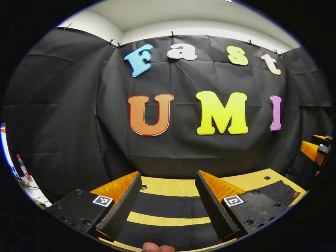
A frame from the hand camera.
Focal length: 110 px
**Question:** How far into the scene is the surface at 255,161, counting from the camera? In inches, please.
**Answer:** about 22.1 inches

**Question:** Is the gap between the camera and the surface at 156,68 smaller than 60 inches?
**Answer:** yes

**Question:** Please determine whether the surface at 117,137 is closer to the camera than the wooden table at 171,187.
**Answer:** no

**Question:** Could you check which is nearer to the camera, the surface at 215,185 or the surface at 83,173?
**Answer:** the surface at 215,185

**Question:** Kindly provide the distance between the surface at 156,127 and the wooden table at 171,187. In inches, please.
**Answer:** about 15.8 inches

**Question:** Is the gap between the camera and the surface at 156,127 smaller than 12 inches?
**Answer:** no

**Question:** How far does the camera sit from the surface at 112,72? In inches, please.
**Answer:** about 27.1 inches

